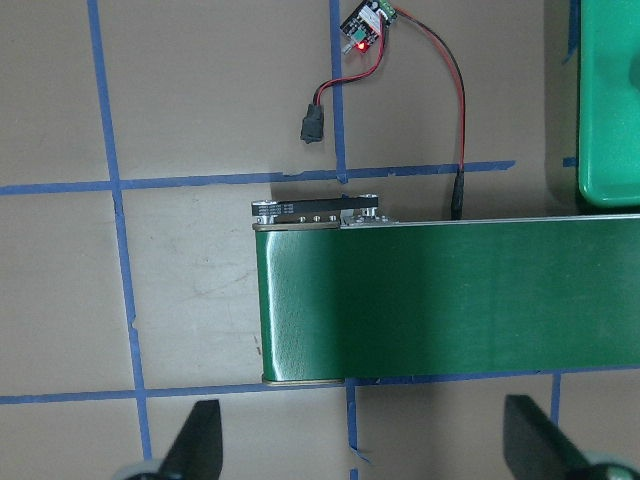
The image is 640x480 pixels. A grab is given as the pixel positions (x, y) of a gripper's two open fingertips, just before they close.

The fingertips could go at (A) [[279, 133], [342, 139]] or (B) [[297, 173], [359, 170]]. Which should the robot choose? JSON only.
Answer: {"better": "A", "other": "misses"}

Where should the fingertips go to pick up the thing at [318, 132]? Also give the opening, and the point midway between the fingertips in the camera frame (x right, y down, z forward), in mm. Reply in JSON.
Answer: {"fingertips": [[292, 121], [333, 127]], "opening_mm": 43, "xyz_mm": [-10, -122, 479]}

